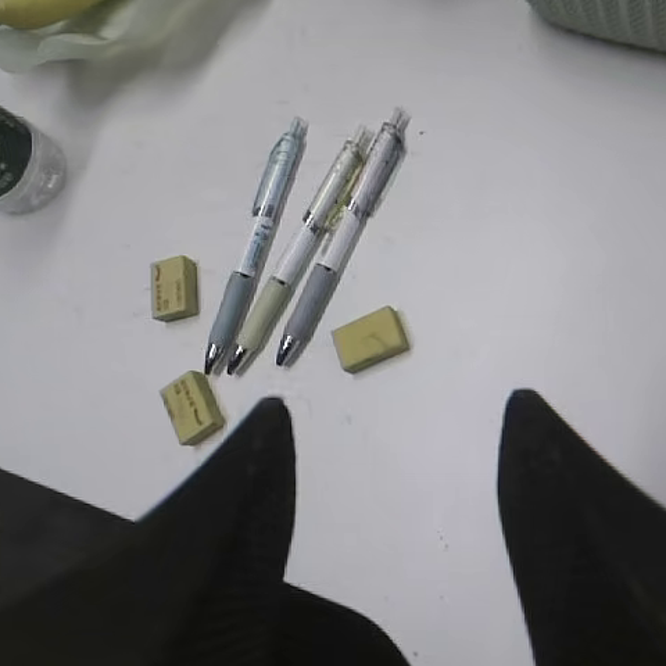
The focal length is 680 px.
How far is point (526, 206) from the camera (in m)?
0.31
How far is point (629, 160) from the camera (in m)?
0.30
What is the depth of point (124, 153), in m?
0.40
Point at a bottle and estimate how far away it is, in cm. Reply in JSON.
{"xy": [10, 165], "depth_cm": 37.8}
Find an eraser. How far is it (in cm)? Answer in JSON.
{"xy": [375, 339], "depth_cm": 30.8}
